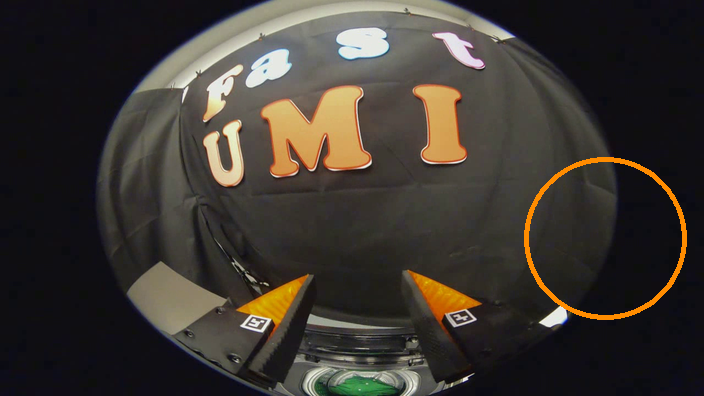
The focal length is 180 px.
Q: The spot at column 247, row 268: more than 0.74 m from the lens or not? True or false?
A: True
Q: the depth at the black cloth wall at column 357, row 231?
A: About 0.665 m
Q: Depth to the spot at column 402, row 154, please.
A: About 0.532 m
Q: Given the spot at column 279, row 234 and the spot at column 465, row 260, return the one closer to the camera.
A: The spot at column 465, row 260
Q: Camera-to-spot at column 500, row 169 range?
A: About 0.490 m
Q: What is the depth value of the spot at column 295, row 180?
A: About 0.629 m
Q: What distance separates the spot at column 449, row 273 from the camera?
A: About 0.683 m
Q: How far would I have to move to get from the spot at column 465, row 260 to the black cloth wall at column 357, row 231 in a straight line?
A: About 0.495 m
